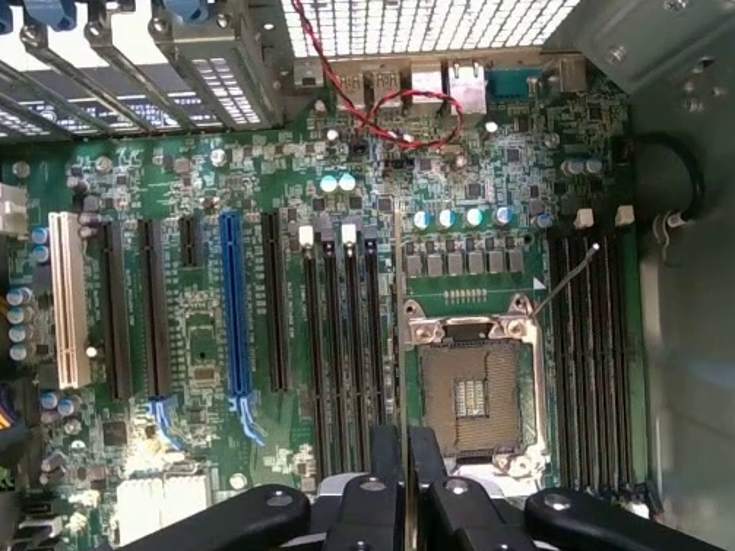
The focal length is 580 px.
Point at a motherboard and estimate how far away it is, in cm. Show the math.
Position in the image: (235, 300)
Endpoints: (16, 361), (636, 267)
Apparent size = sqrt((636 - 16)**2 + (361 - 267)**2) = 627 px
Real size ~ 32.5 cm
Depth = focal length * real size / apparent size = 580 * 32.5 / 627 = 30.1 cm
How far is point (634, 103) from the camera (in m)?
0.293
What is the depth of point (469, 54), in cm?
26.4
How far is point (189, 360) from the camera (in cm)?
29.7
